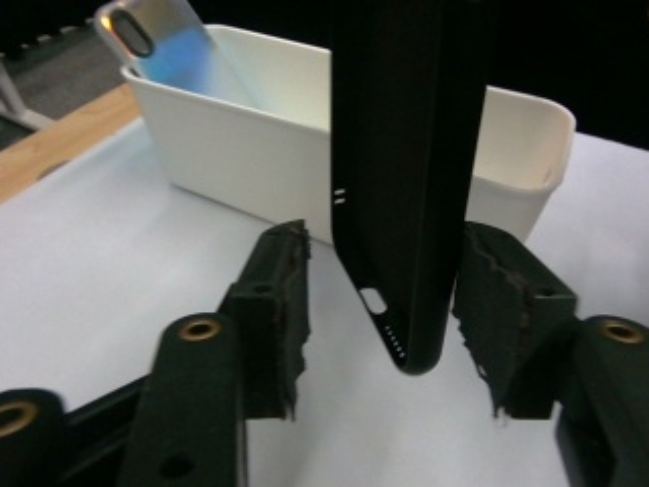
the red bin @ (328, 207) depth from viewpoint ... not visible
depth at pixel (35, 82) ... 71 inches
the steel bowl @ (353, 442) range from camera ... no steel bowl in view
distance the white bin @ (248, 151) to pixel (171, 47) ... 4 inches
